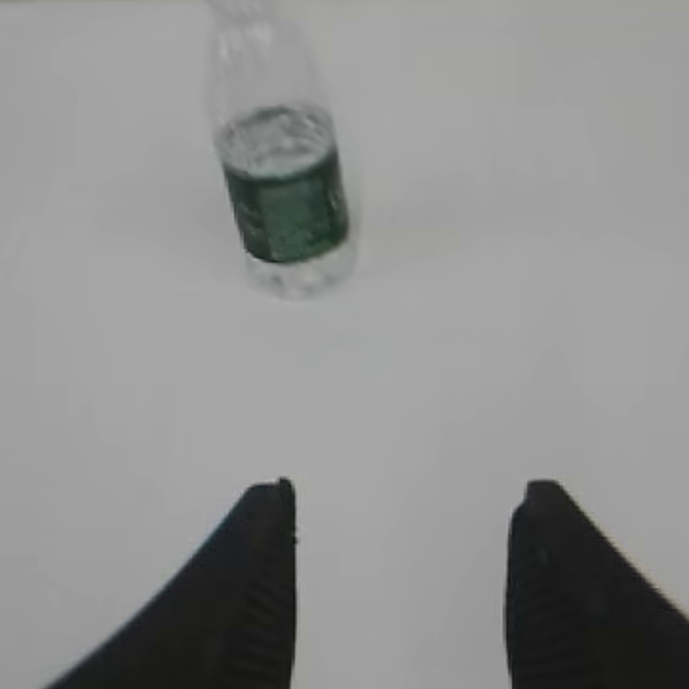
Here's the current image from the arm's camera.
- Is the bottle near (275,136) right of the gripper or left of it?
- left
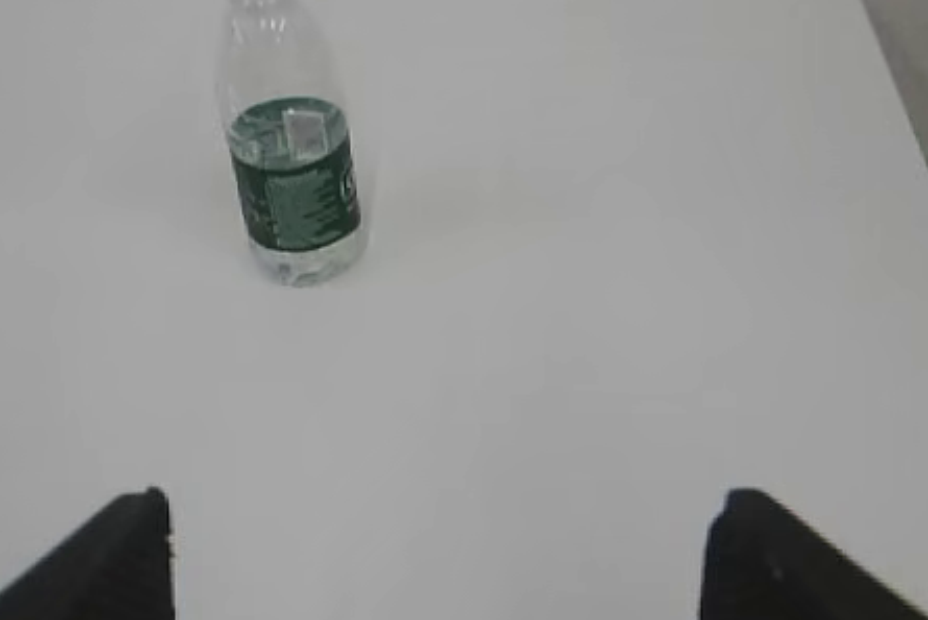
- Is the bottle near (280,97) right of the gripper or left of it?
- left
